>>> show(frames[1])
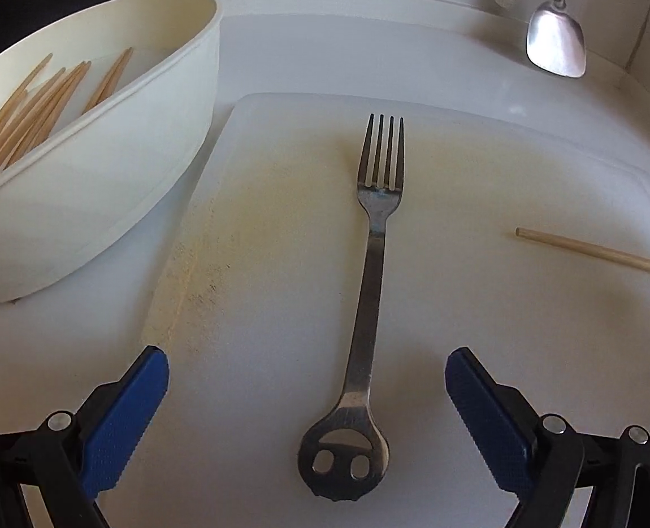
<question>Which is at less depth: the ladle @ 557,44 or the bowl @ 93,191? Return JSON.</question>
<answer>{"answer": "bowl"}</answer>
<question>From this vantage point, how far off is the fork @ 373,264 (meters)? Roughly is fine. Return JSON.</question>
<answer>{"answer_m": 0.14}</answer>
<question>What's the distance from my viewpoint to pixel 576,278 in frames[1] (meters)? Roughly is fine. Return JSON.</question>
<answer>{"answer_m": 0.14}</answer>
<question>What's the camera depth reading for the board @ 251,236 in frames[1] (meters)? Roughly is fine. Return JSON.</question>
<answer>{"answer_m": 0.15}</answer>
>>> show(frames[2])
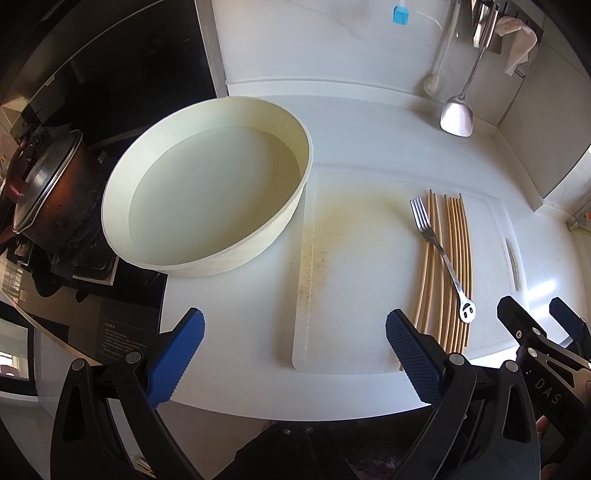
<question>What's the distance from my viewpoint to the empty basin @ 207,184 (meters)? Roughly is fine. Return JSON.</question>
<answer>{"answer_m": 0.29}</answer>
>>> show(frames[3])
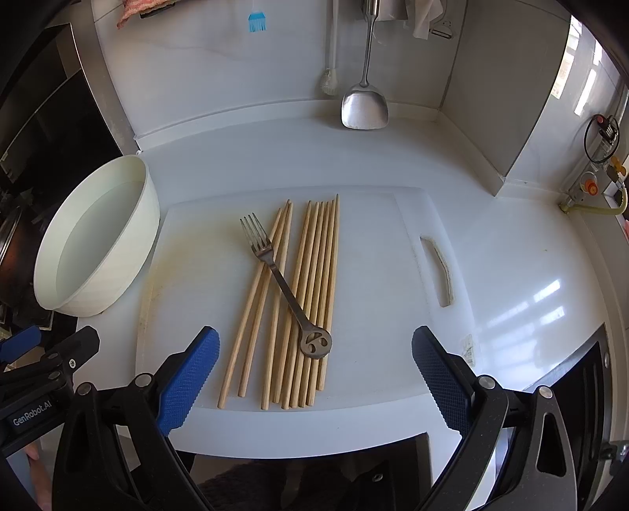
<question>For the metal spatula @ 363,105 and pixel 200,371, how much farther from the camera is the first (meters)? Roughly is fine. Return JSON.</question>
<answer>{"answer_m": 0.29}</answer>
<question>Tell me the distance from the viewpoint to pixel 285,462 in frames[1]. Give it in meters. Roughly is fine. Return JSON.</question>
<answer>{"answer_m": 0.10}</answer>
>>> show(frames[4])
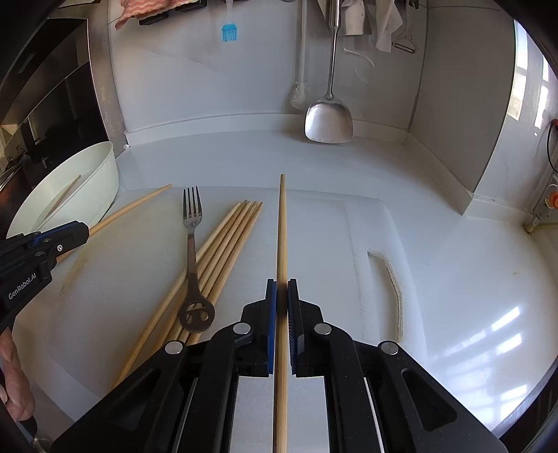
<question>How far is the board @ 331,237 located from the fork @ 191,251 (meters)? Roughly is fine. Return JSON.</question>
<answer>{"answer_m": 0.14}</answer>
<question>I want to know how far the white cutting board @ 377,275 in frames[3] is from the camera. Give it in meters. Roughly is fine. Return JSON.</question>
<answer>{"answer_m": 0.26}</answer>
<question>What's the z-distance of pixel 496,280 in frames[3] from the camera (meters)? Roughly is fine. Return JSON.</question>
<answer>{"answer_m": 0.27}</answer>
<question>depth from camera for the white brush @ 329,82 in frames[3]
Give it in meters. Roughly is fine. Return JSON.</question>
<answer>{"answer_m": 0.38}</answer>
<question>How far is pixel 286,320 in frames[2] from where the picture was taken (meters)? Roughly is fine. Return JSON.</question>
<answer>{"answer_m": 0.23}</answer>
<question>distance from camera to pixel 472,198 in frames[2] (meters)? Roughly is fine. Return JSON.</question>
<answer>{"answer_m": 0.30}</answer>
